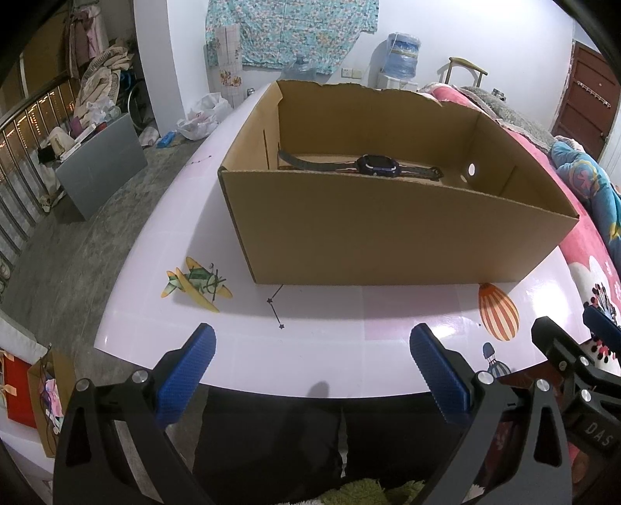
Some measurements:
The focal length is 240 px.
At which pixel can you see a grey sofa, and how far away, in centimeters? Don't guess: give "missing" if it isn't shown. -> missing
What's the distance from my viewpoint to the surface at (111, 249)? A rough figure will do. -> ~81 cm
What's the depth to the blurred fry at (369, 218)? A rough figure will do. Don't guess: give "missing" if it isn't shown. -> missing
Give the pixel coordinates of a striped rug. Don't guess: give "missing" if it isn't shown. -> missing
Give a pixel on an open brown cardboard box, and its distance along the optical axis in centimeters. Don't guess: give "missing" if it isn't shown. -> (388, 233), 15 cm
